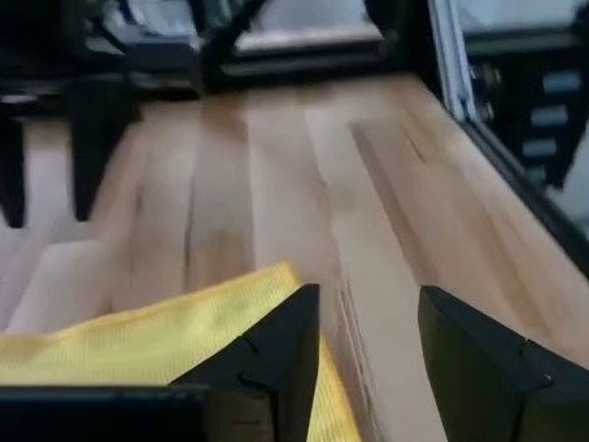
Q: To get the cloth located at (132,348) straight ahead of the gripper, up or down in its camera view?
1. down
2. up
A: 1
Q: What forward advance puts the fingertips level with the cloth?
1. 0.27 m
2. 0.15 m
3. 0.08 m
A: 3
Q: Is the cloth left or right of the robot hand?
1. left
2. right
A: 1
